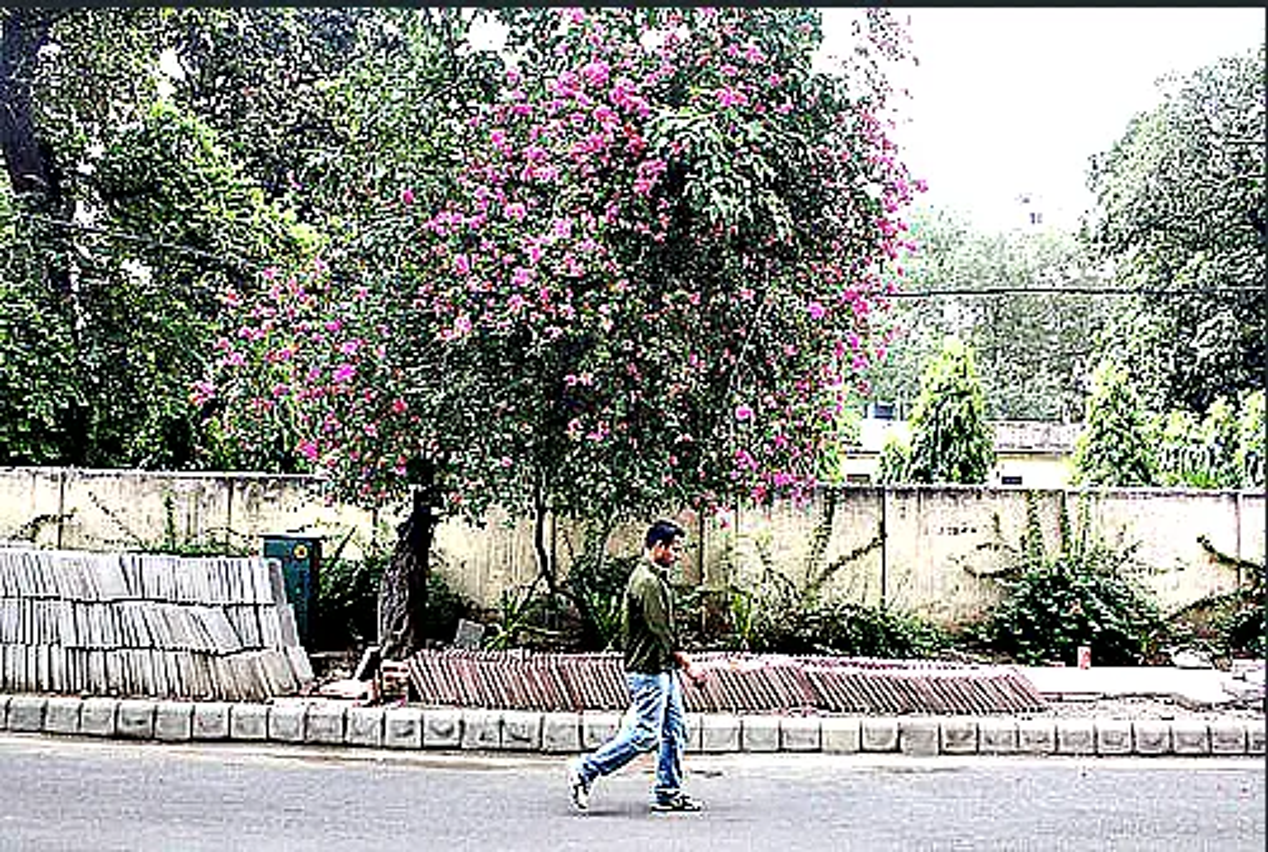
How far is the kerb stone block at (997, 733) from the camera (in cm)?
1114.1
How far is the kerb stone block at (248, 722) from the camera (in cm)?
1090.6
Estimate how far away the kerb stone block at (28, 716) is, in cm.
1105.5
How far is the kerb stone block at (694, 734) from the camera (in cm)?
1100.0
